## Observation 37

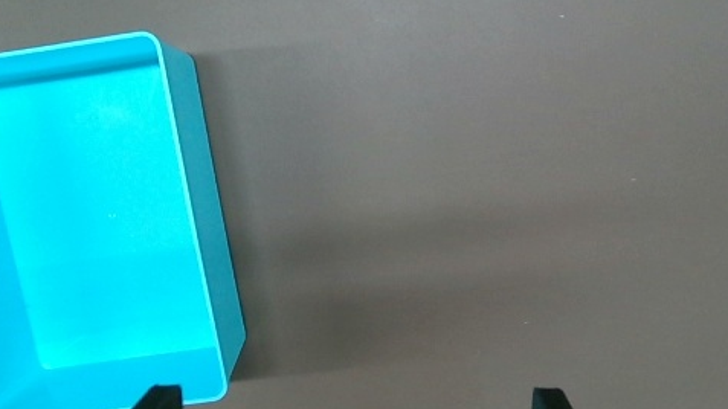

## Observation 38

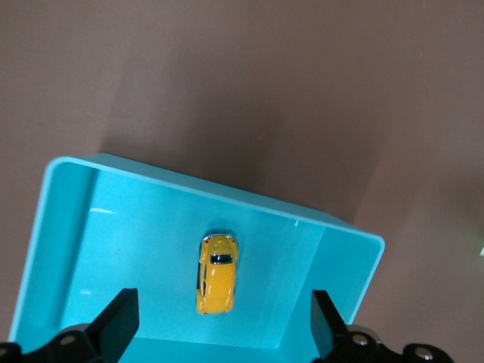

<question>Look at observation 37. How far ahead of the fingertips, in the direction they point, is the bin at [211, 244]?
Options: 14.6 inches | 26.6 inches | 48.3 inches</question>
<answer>14.6 inches</answer>
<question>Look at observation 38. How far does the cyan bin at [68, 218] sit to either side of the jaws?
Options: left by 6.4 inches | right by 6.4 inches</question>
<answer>left by 6.4 inches</answer>
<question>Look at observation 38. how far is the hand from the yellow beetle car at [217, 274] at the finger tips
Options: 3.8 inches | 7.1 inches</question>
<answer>7.1 inches</answer>
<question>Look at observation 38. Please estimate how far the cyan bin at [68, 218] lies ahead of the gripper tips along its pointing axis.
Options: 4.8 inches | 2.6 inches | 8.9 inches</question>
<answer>4.8 inches</answer>
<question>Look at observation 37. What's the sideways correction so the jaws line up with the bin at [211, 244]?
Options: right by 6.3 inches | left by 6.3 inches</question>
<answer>left by 6.3 inches</answer>
